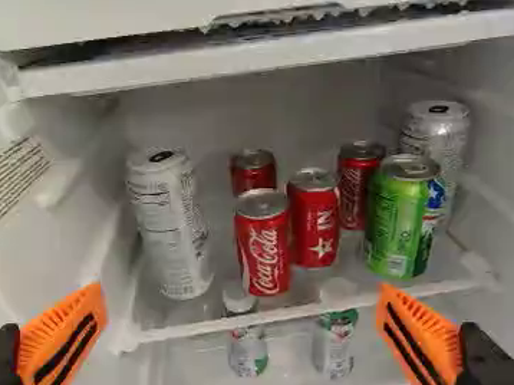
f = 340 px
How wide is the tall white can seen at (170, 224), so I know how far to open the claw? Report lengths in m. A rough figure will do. ~0.06 m
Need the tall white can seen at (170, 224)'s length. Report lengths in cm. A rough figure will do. ~15 cm
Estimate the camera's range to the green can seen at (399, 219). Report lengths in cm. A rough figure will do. ~32 cm
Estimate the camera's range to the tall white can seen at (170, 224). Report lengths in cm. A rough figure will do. ~32 cm
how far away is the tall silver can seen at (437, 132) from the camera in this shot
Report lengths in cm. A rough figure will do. ~33 cm
